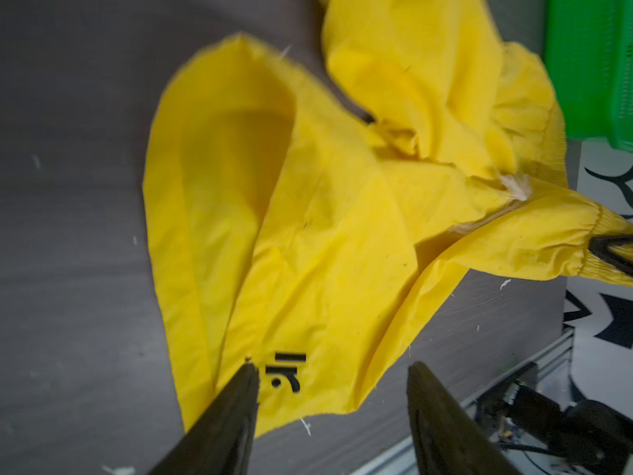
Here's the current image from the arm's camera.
Question: Between the spot at <463, 92> and the spot at <510, 135>, which is at greater depth?
Options: the spot at <510, 135> | the spot at <463, 92>
Answer: the spot at <510, 135>

Question: Distance from the spot at <629, 192> to the spot at <88, 447>?
Options: 884 mm | 1291 mm
Answer: 884 mm

Question: how far away is the spot at <629, 192> from the camera in this shot
Options: 513 mm | 764 mm | 345 mm
Answer: 513 mm

